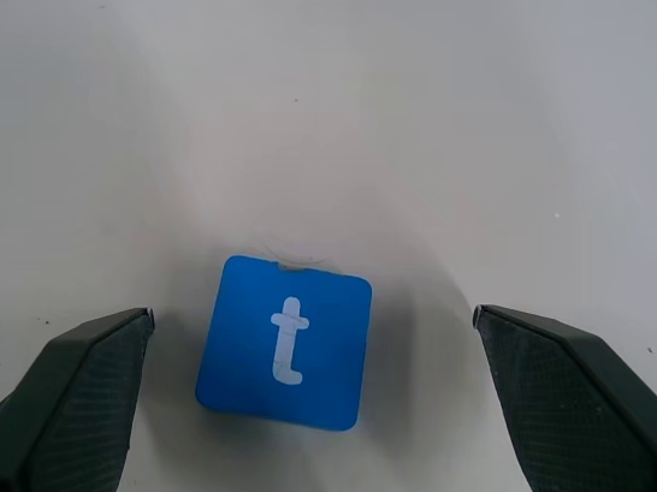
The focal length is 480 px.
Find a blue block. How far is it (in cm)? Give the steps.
Pixel: (284, 351)
Opposite edges: (209, 330), (363, 355)
Size in pixels = √((363 − 209)² + (355 − 330)²) = 156 px
True size ≈ 3.1 cm
Distance from the camera = focal length × true size ÷ size in pixels = 480 × 3.1 ÷ 156 = 9.5 cm
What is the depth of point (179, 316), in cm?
10.7
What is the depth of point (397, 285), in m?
0.112
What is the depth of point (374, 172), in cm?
12.0
